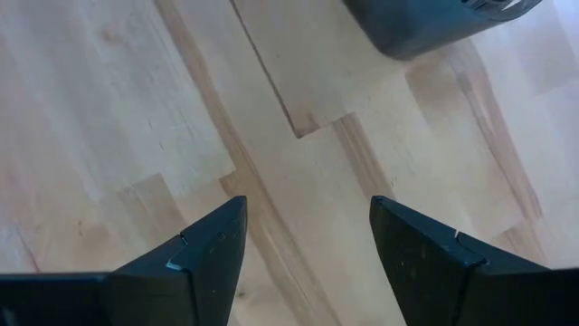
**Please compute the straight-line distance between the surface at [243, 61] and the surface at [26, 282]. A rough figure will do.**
Around 18 cm, point to point.

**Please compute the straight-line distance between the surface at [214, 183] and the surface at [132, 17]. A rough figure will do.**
Around 12 cm, point to point.

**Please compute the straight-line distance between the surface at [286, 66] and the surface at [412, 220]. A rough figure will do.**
Around 14 cm, point to point.

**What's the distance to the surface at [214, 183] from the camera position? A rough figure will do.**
19 cm or so.

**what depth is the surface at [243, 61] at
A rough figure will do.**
Approximately 19 cm.

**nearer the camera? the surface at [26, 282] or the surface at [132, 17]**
I'd say the surface at [26, 282].

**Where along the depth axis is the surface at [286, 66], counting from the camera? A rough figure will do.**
That's 20 cm.

